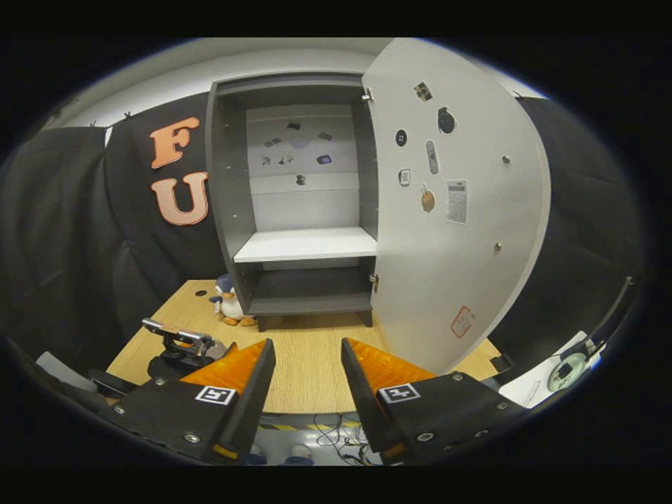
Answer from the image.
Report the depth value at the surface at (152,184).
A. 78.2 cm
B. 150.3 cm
A
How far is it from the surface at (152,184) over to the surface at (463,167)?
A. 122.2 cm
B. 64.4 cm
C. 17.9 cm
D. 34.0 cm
A
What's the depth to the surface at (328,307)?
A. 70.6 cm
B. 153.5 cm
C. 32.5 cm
A
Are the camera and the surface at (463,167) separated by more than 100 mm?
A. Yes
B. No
A
